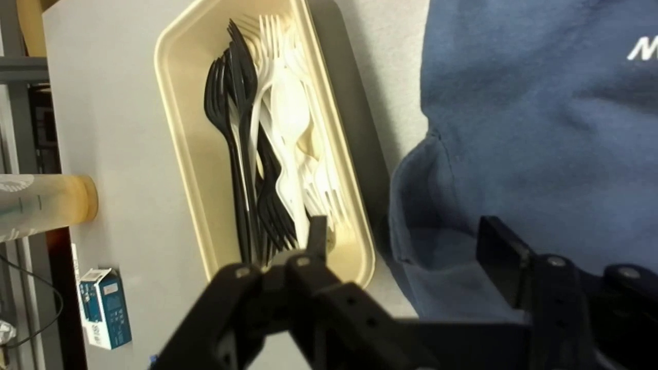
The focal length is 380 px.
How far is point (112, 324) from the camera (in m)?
0.47
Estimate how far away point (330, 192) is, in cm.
24.8
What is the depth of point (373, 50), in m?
0.24
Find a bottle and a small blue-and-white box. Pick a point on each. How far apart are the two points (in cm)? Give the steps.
Bottle: at (52, 203), depth ~ 45.9 cm
Small blue-and-white box: at (105, 309), depth ~ 46.4 cm
Offset in the image plane ~ 14.4 cm
Depth offset = 46.4 - 45.9 = 0.5 cm
Straight-line distance = sqrt(offset in the image plane**2 + depth offset**2) = sqrt(14.4**2 + 0.5**2) = 14.4 cm
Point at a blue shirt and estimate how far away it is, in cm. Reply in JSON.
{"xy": [514, 128], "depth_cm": 17.8}
